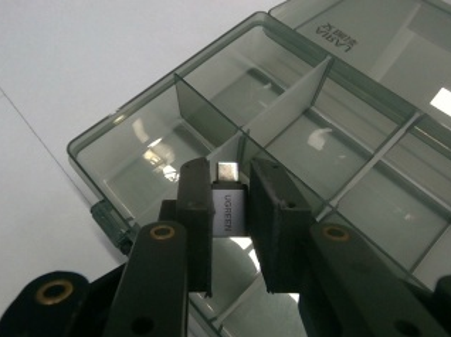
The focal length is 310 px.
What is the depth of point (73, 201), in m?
0.173
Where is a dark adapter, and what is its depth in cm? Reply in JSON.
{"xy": [229, 191], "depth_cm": 9.6}
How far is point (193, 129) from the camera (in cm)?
18.5
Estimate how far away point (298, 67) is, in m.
0.203
